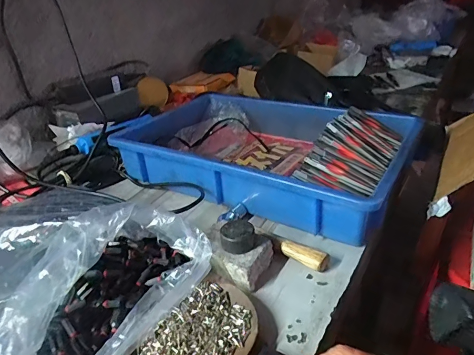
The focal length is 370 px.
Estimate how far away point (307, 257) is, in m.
0.414
